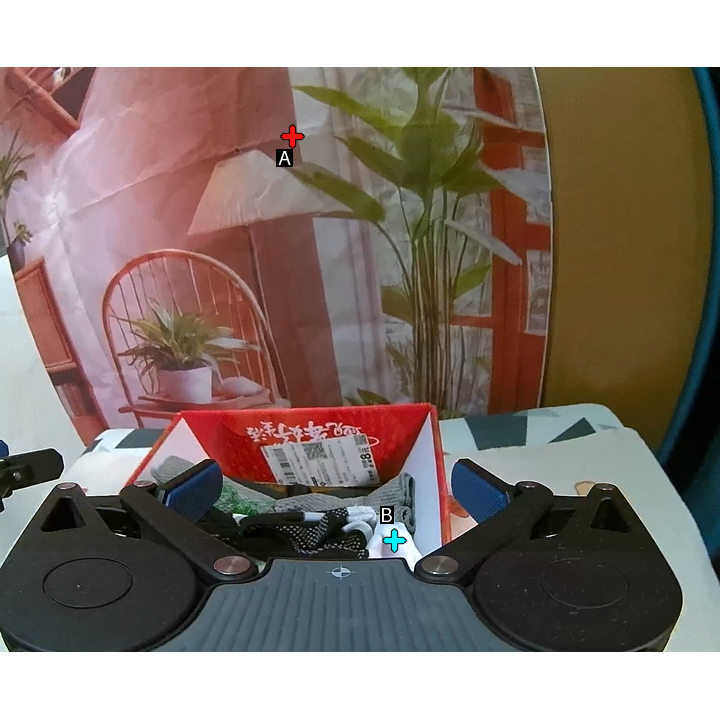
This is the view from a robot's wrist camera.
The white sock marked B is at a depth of 22.5 cm.
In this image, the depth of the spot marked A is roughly 47.0 cm.
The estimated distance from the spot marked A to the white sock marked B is 55.0 cm.
